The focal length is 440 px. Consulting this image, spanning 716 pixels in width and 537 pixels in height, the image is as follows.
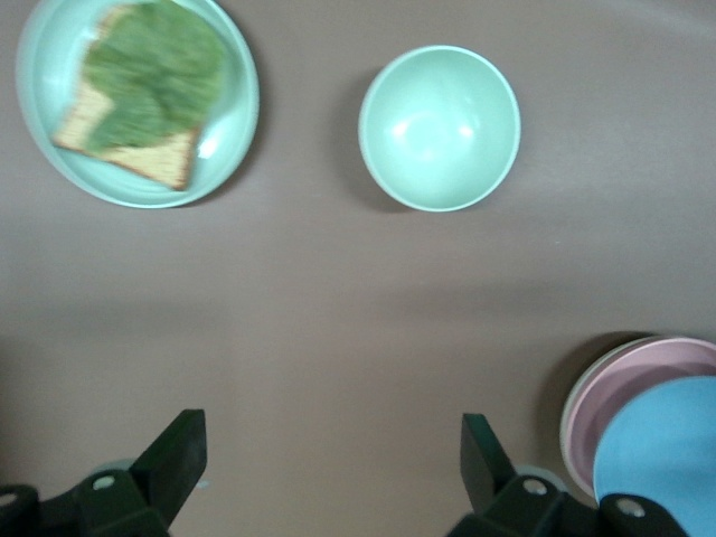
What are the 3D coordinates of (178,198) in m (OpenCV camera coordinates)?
(-0.171, -0.070, 0.403)

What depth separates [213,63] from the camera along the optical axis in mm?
368

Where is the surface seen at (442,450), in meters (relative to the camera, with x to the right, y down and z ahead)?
(0.089, 0.195, 0.475)

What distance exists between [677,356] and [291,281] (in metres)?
0.397

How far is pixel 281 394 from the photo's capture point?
0.455 meters

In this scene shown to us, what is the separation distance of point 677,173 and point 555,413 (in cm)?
27.7

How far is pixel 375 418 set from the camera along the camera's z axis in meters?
0.465

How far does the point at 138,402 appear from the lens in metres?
0.450

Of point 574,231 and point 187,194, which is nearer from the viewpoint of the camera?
point 187,194

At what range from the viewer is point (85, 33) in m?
0.377

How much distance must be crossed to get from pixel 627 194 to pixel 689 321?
158mm

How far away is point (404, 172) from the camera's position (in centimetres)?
40.3

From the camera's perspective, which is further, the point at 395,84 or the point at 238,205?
the point at 238,205

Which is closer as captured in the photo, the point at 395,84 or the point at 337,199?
the point at 395,84

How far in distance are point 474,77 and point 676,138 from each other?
0.223 meters

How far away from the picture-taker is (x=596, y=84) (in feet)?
1.352

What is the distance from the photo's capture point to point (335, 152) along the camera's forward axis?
0.413 meters
